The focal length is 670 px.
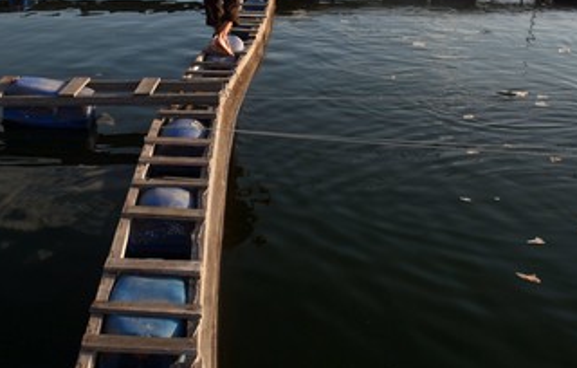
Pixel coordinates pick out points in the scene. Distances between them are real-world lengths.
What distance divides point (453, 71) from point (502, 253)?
756 cm

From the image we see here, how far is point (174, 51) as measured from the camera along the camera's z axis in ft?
52.2

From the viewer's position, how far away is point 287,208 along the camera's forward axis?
8.53m

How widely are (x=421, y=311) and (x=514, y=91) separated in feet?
25.3

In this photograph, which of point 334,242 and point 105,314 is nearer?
point 105,314

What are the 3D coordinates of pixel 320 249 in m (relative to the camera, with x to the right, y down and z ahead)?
(0.33, 0.72, 7.63)

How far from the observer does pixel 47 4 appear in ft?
71.6

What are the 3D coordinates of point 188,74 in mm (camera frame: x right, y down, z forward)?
(-1639, -1790, 10896)

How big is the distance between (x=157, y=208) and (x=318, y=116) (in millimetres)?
5539

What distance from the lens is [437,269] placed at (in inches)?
290

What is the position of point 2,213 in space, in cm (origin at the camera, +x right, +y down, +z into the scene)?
(-355, 38, 804)

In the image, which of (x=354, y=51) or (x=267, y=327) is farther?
(x=354, y=51)

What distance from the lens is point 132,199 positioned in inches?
268

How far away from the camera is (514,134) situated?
11046mm

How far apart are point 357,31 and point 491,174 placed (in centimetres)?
959

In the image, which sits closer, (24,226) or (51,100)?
(24,226)

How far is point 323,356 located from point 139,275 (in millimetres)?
1762

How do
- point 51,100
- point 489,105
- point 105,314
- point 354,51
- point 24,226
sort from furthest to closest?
point 354,51
point 489,105
point 51,100
point 24,226
point 105,314

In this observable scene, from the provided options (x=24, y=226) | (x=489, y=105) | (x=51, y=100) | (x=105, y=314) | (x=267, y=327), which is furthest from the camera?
(x=489, y=105)

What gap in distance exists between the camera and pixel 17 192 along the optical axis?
28.4 feet

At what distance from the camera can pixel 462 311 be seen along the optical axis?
672 cm

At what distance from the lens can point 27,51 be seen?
1556cm

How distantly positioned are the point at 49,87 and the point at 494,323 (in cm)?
728
